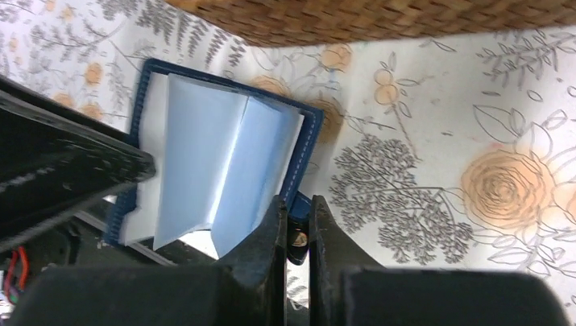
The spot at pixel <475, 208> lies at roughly 17.5 cm from the camera.
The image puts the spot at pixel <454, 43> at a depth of 17.7 cm.
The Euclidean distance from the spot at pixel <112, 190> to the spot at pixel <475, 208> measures 18.2 cm.
